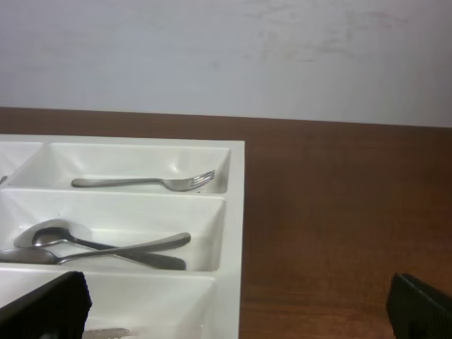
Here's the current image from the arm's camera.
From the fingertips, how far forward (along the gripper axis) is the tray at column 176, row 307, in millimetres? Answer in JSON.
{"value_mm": 111}

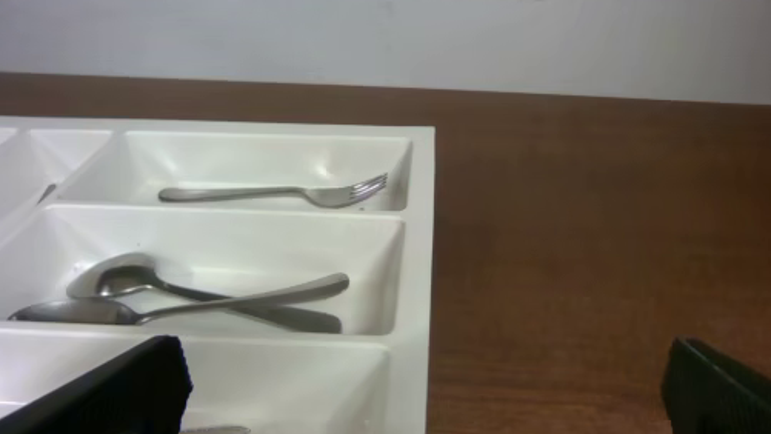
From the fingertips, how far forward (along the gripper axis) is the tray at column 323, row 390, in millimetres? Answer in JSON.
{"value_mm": 112}

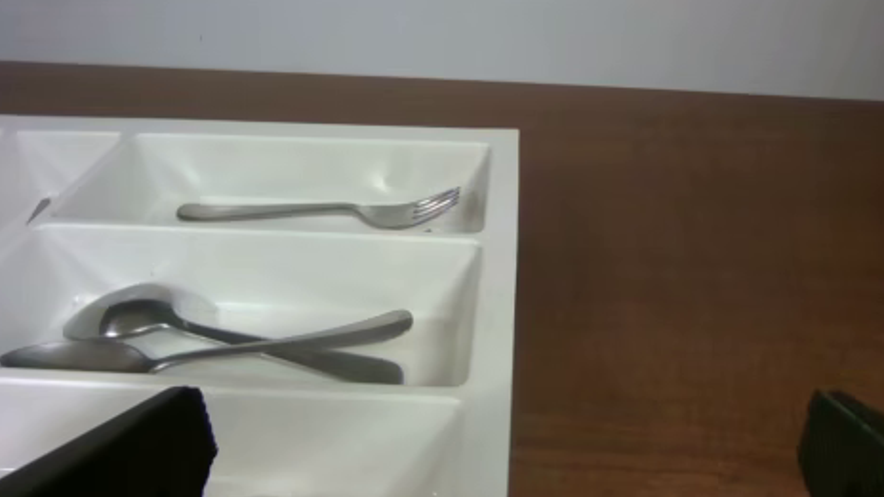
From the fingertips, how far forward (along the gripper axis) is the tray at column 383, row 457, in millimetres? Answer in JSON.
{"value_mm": 111}

